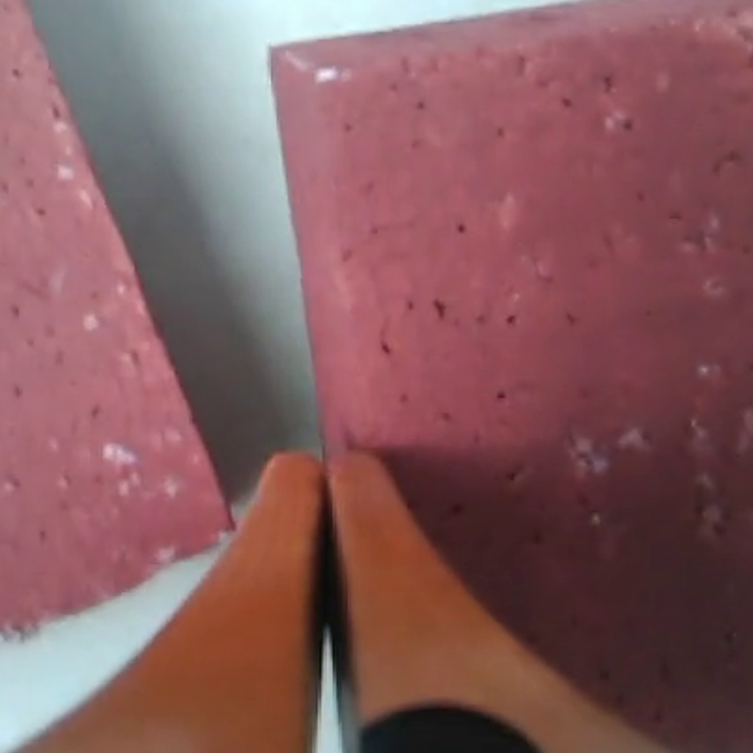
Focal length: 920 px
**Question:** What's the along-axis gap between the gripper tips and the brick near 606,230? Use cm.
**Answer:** Something like 0.8 cm.

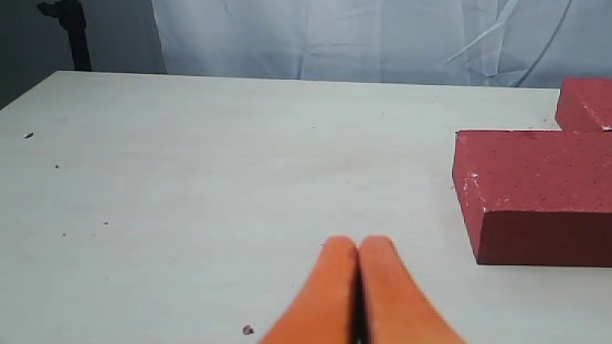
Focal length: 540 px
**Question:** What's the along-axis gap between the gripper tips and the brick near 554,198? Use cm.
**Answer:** Something like 25.4 cm.

